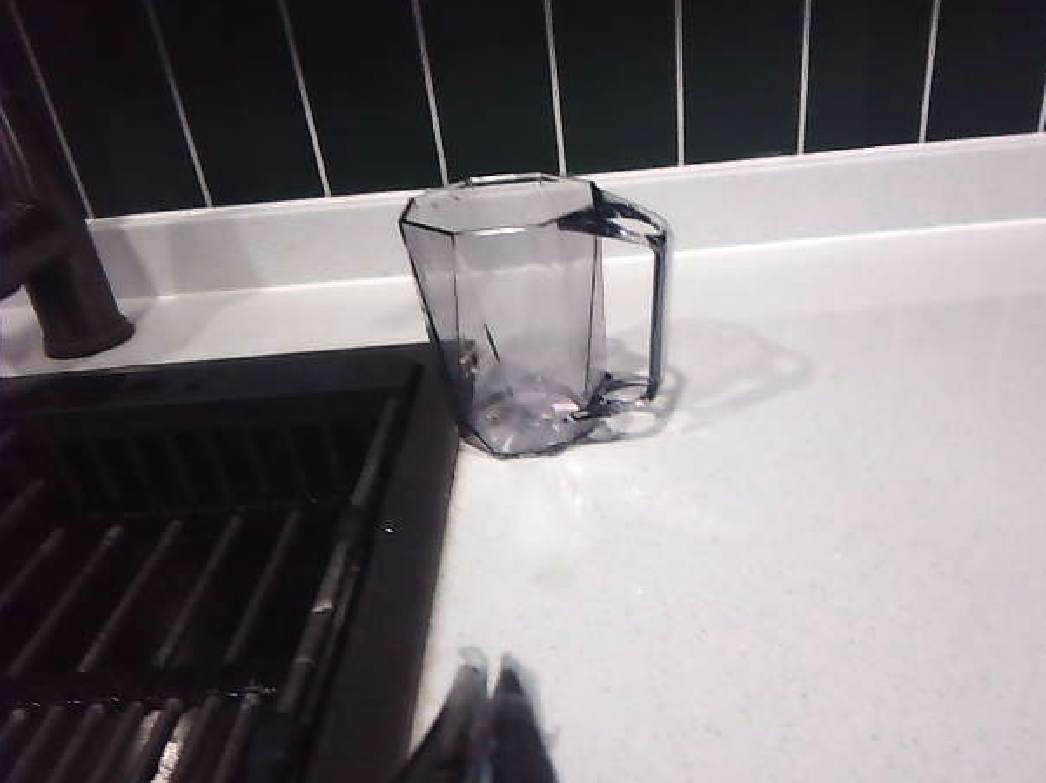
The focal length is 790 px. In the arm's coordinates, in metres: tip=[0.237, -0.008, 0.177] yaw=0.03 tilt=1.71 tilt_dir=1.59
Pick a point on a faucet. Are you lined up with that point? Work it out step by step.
Faucet: at (46, 249)
Going straight down, the gripper lands: below the image
Error right in the image: about -0.277 m
Error up in the image: about 0.337 m
Image right, in the arm's axes = (cos(yaw), sin(yaw)) = (cos(0.03), sin(0.03)) = (1.000, 0.030)
Image up, in the arm's axes = (-sin(yaw), cos(yaw)) = (-0.030, 1.000)
Move = error right * image right + error up * image up = -0.277 * (1.000, 0.030) + 0.337 * (-0.030, 1.000) = (-0.287, 0.329) m
Target = tip + move = (0.237, -0.008) + (-0.287, 0.329) = (-0.050, 0.321) m
Length of the move = sqrt((-0.287)^2 + 0.329^2) = 0.437 m
Lined up (within 0.02 m)? 0.437 >= 0.02, so no
